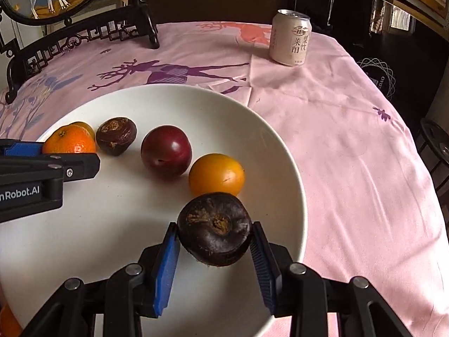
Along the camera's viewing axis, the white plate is 0.153 m out.
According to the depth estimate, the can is 0.265 m from the camera.
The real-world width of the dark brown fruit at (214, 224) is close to 0.040 m.
